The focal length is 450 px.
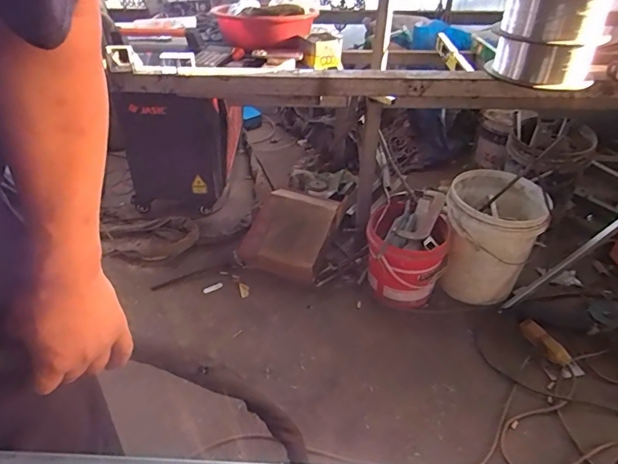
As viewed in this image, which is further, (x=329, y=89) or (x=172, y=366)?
(x=329, y=89)

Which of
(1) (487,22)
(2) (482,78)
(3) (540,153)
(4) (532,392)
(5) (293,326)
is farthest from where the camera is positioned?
(1) (487,22)

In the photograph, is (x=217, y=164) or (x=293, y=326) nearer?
(x=293, y=326)

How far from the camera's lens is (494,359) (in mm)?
1302

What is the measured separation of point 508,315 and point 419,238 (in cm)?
41.5

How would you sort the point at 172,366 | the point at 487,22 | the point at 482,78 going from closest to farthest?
1. the point at 172,366
2. the point at 482,78
3. the point at 487,22

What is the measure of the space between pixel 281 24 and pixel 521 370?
1.254 m

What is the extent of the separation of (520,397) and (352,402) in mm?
452

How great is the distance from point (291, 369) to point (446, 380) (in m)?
0.438

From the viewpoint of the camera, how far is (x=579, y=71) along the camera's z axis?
111.0cm

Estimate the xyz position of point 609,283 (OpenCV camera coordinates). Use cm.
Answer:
(103.8, 17.7, 156.1)

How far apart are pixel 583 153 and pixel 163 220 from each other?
5.132 feet

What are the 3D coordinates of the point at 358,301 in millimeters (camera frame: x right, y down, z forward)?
(163, 227, 1476)

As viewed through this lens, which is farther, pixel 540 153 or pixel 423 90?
pixel 540 153

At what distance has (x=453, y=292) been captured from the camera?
1.475 meters

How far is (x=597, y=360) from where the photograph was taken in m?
1.291

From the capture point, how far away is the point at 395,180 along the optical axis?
1843mm

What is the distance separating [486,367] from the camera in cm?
129.2

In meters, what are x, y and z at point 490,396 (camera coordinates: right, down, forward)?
(0.490, 0.445, 1.221)

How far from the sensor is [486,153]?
1.965 meters

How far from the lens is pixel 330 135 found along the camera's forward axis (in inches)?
79.89

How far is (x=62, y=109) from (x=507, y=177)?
1.350 metres

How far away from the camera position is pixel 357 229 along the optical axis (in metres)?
1.618
